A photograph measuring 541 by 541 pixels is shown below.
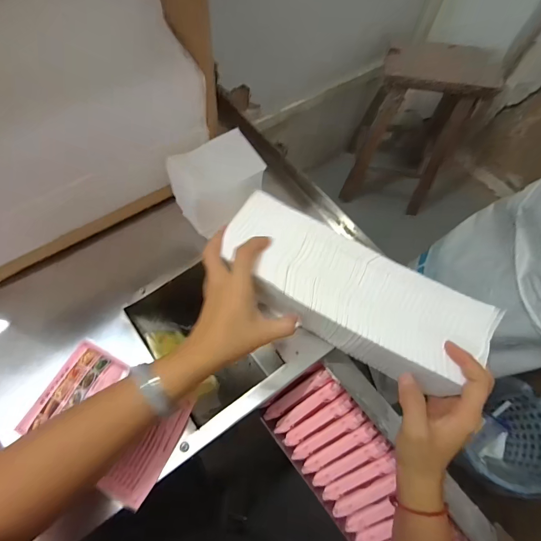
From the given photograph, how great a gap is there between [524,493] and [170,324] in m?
0.887

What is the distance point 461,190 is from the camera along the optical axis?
1.529m

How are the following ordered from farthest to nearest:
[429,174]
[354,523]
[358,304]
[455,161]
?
1. [455,161]
2. [429,174]
3. [354,523]
4. [358,304]

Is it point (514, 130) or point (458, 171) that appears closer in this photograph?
point (514, 130)

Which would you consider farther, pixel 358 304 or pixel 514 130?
pixel 514 130

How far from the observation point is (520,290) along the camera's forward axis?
2.082 ft

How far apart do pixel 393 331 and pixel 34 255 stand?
45.0 centimetres

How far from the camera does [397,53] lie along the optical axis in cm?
100.0

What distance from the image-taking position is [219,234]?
36.0 cm

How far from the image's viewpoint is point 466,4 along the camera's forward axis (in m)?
1.168

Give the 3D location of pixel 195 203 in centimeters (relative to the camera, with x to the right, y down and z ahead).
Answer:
(-9.7, -8.3, 40.9)

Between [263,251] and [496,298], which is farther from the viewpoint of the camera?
[496,298]

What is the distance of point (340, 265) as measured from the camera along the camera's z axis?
13.99 inches

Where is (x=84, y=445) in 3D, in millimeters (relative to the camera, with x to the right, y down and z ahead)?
(-155, 145, 242)

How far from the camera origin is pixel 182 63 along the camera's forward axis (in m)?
0.380

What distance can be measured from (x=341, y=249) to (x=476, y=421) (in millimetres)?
203

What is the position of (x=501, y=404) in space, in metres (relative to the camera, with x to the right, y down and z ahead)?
(0.659, 0.390, 0.946)

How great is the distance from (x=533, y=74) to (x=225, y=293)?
140.2 centimetres

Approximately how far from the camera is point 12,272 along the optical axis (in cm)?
39.8

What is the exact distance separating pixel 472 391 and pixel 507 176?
1.443 m

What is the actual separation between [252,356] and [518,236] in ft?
1.822

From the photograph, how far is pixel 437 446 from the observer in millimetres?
286

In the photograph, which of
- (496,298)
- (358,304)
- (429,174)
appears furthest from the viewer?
(429,174)
